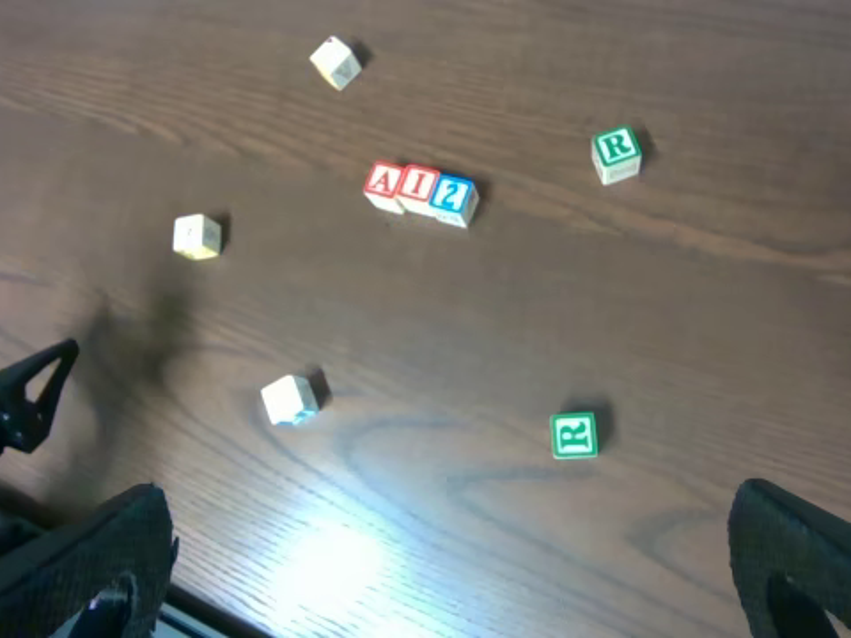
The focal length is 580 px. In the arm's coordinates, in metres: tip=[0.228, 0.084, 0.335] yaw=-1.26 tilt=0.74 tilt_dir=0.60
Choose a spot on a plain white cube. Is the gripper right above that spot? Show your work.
Plain white cube: pixel (288, 396)
Where the gripper would land: (564, 491)
Error right in the picture ≈ -0.210 m
Error up in the picture ≈ 0.071 m
Picture right, in the arm's axes = (cos(yaw), sin(yaw)) = (cos(-1.26), sin(-1.26)) = (0.306, -0.952)
Picture up, in the arm's axes = (-sin(yaw), cos(yaw)) = (0.952, 0.306)
Move = error right * picture right + error up * picture up = -0.210 * (0.306, -0.952) + 0.071 * (0.952, 0.306) = (0.003, 0.222) m
Target = tip + move = (0.228, 0.084) + (0.003, 0.222) = (0.231, 0.306) m
Length of the move = sqrt(0.003^2 + 0.222^2) = 0.222 m
Lined up (within 0.02 m)? 0.222 >= 0.02, so no
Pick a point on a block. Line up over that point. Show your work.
Block: pixel (617, 153)
Where the gripper would land: (564, 491)
Error right in the picture ≈ 0.055 m
Error up in the picture ≈ 0.248 m
Picture right, in the arm's axes = (cos(yaw), sin(yaw)) = (cos(-1.26), sin(-1.26)) = (0.306, -0.952)
Picture up, in the arm's axes = (-sin(yaw), cos(yaw)) = (0.952, 0.306)
Move = error right * picture right + error up * picture up = 0.055 * (0.306, -0.952) + 0.248 * (0.952, 0.306) = (0.253, 0.024) m
Target = tip + move = (0.228, 0.084) + (0.253, 0.024) = (0.481, 0.108) m
Length of the move = sqrt(0.253^2 + 0.024^2) = 0.254 m
Lined up to begin with (within 0.02 m)? 0.254 >= 0.02, so no
